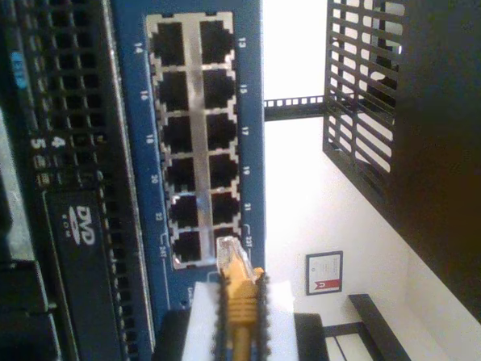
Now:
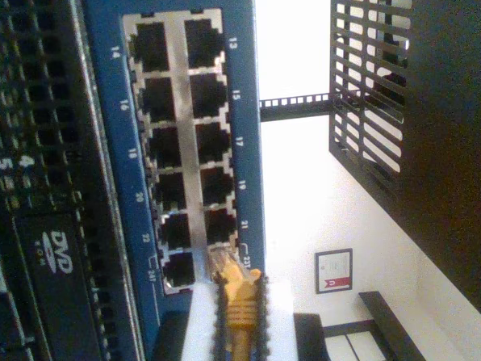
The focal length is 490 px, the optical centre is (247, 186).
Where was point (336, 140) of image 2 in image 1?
[330, 140]
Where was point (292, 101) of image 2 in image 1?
[287, 102]
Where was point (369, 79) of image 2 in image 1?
[362, 82]
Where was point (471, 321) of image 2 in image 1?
[459, 324]
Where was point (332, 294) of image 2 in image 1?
[322, 296]
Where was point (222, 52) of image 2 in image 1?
[232, 50]
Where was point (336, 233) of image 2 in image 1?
[327, 235]
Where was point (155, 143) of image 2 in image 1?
[169, 130]
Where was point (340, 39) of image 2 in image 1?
[336, 43]
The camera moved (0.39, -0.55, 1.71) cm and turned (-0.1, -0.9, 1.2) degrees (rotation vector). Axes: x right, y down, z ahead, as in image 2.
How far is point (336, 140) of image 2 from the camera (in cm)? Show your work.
In image 1: (330, 140)
Lens distortion: small
Without the rotation = (330, 140) rotated by (0.1, 0.9, -1.2) degrees = (337, 137)
Shift in y = 137 - 140 = -3 px, too small to triangulate
Depth by eye ~ 61.6 cm
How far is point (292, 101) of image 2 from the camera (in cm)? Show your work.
In image 1: (287, 102)
Lens distortion: small
Without the rotation = (287, 102) rotated by (0.1, 0.9, -1.2) degrees = (293, 100)
Shift in x = 293 - 292 = 1 px, too small to triangulate
Depth by eye ~ 97.1 cm
